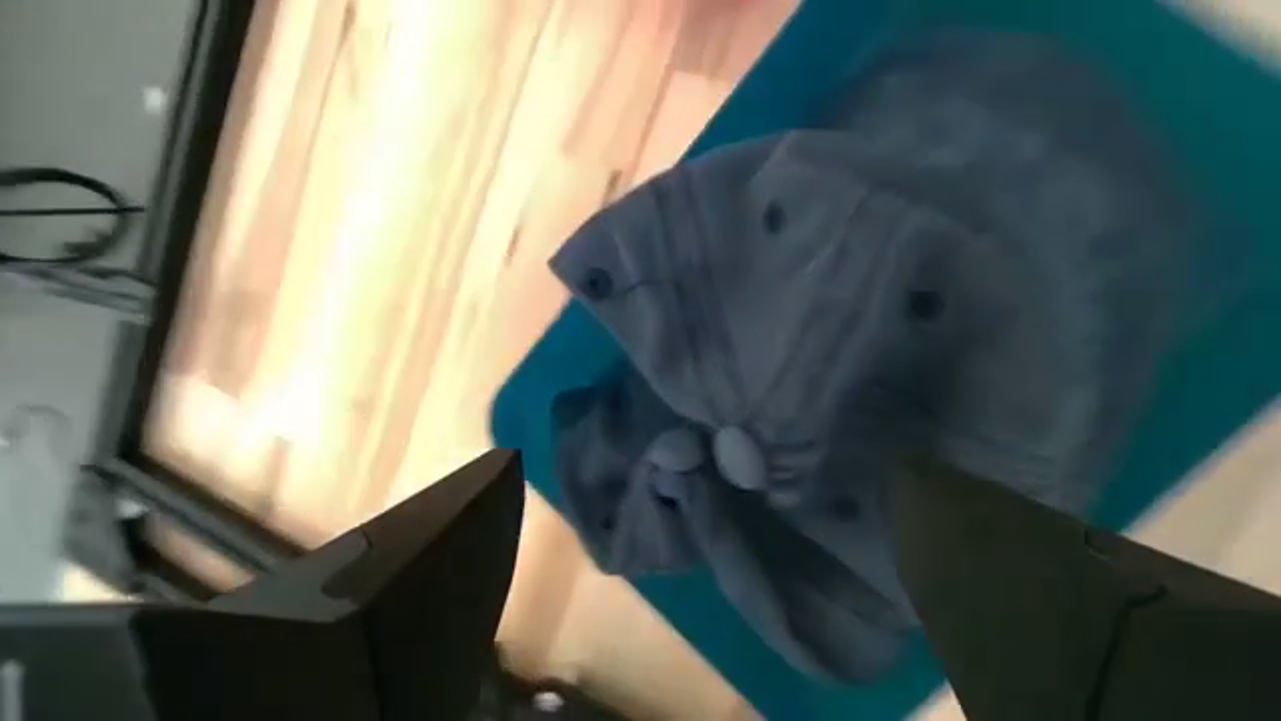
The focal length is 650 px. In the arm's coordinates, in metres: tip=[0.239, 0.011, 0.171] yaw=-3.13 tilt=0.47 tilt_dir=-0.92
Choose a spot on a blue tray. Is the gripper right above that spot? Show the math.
Blue tray: pixel (1207, 97)
Spot straight below the gripper: (763, 439)
Error right in the image ≈ 0.136 m
Error up in the image ≈ 0.108 m
Image right, in the arm's axes = (cos(yaw), sin(yaw)) = (cos(-3.13), sin(-3.13)) = (-1.000, -0.012)
Image up, in the arm's axes = (-sin(yaw), cos(yaw)) = (0.012, -1.000)
Move = error right * image right + error up * image up = 0.136 * (-1.000, -0.012) + 0.108 * (0.012, -1.000) = (-0.135, -0.110) m
Goal = tip + move = (0.239, 0.011) + (-0.135, -0.110) = (0.104, -0.099) m
Distance to move = sqrt((-0.135)^2 + (-0.110)^2) = 0.174 m
Lined up (within 0.02 m)? 0.174 >= 0.02, so no
